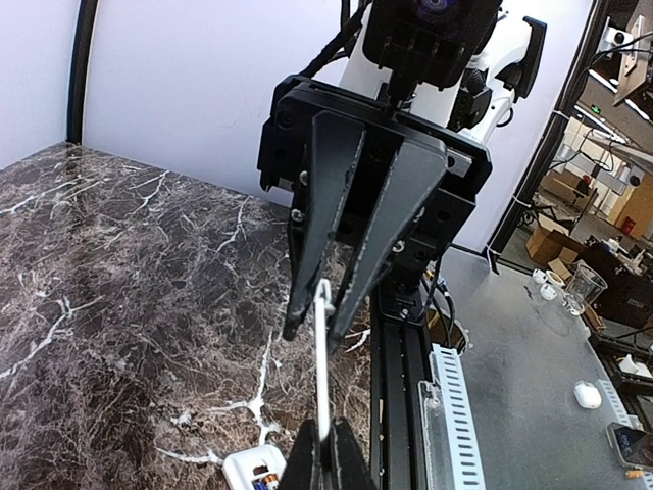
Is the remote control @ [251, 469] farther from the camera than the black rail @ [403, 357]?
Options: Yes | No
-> No
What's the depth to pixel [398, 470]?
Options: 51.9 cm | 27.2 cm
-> 27.2 cm
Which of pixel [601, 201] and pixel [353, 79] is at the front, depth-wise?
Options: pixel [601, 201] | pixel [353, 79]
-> pixel [353, 79]
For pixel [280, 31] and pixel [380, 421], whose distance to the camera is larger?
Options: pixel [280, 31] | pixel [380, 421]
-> pixel [280, 31]
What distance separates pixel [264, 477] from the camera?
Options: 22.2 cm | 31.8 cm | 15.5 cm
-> 22.2 cm
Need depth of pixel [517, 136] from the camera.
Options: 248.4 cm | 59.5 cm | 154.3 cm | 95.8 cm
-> 59.5 cm
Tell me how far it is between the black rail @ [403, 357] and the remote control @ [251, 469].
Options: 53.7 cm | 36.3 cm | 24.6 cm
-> 24.6 cm
